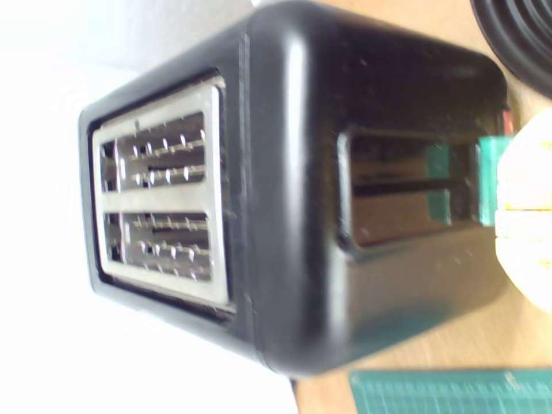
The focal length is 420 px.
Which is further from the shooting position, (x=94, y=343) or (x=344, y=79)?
(x=94, y=343)

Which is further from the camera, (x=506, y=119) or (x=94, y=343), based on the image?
(x=94, y=343)

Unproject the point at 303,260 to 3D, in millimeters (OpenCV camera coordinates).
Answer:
(14, 26, 210)

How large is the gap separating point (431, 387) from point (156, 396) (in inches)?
12.92

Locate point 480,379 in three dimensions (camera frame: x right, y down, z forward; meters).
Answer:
(0.189, 0.160, 0.402)

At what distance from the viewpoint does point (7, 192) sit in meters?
0.509

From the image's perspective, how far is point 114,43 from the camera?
1.933ft

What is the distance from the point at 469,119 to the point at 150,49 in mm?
474

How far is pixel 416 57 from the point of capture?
10.23 inches

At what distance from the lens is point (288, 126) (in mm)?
211

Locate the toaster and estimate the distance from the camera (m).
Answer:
[283, 189], 0.214 m

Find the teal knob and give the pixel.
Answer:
(489, 178)

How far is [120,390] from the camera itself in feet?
1.697

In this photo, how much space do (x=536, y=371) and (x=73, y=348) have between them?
48.6cm

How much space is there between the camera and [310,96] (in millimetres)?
210

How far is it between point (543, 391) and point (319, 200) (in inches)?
11.77

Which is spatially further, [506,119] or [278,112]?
[506,119]

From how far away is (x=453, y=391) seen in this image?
421 millimetres

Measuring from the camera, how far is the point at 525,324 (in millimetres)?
375
